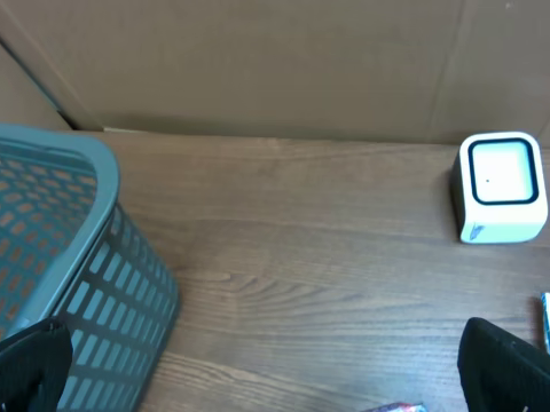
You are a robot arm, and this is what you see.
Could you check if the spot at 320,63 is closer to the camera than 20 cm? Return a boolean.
False
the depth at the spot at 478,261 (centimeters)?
Looks like 49.3 cm.
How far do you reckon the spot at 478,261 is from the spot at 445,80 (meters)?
Close to 0.242 m.
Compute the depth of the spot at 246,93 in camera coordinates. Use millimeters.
607 mm.
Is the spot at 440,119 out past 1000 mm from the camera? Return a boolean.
False
